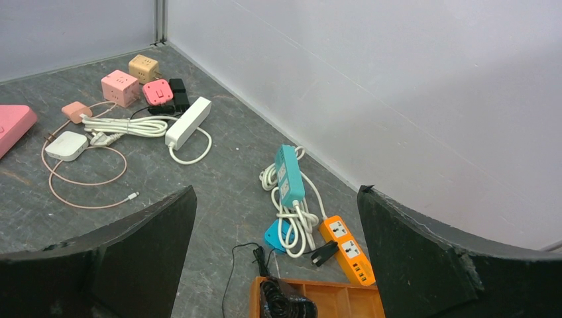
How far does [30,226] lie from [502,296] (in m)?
0.64

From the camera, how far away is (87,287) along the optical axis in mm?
65

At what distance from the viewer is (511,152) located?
1.773 ft

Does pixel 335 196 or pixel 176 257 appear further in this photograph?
pixel 335 196

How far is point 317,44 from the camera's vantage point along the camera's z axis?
673 mm

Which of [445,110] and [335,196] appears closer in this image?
[445,110]

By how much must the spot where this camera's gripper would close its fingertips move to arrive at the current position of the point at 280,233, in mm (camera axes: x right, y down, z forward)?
(2, 134, 439)

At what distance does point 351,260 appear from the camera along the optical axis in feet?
1.94

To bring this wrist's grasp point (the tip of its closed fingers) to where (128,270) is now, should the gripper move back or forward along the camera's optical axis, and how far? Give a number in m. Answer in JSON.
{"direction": "back", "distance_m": 0.067}

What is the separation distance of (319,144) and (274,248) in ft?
1.11

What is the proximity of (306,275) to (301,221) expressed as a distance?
4.19 inches

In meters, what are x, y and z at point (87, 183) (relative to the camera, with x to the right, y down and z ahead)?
(-0.378, 0.046, 0.558)

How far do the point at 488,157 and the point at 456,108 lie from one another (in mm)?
118

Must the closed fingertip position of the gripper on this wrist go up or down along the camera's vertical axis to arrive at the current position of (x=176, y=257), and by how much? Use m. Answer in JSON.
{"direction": "down", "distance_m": 0.025}

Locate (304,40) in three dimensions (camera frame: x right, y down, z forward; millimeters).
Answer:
(60, -289, 688)

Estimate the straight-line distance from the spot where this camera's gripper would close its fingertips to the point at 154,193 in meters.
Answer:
0.51

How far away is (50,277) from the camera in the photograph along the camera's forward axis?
0.180ft

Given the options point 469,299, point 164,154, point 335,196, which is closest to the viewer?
point 469,299

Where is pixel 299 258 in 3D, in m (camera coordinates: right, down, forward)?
(0.042, 0.204, 0.594)

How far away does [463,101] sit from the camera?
550 millimetres

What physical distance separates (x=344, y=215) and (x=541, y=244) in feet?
1.30

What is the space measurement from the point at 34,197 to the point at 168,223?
567 millimetres

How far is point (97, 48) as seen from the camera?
2.736 feet

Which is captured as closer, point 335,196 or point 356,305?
point 356,305

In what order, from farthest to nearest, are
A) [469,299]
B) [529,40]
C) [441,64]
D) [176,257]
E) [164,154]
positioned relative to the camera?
[164,154] > [441,64] > [529,40] > [176,257] > [469,299]

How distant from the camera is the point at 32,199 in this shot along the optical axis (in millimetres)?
509

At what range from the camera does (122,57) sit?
0.83 meters
